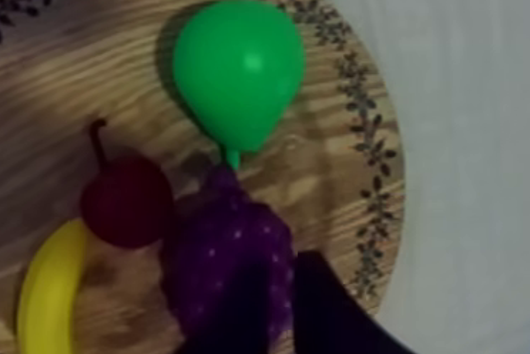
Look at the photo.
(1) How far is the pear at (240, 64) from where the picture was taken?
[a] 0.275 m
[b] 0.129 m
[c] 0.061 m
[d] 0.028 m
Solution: [a]
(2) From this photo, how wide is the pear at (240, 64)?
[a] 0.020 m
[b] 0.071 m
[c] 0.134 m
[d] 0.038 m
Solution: [b]
